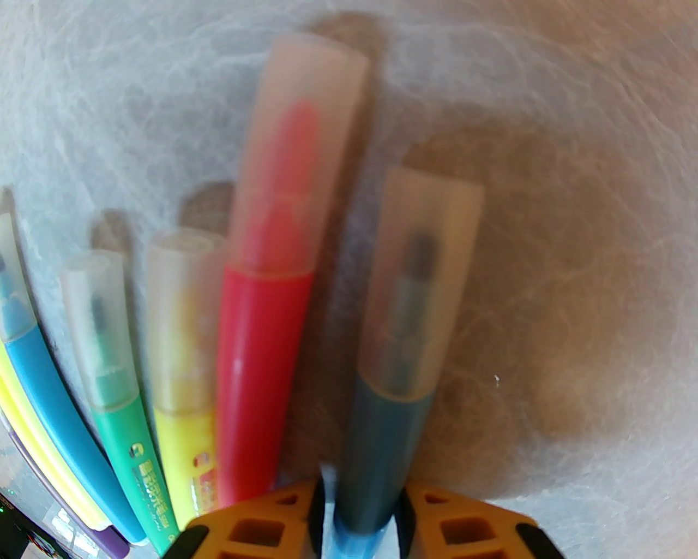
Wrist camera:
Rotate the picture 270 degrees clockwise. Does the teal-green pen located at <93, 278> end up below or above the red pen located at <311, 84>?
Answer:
Below
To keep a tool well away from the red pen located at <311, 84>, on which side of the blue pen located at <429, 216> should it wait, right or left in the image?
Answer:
Right
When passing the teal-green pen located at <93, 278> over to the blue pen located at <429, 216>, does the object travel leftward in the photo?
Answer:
No
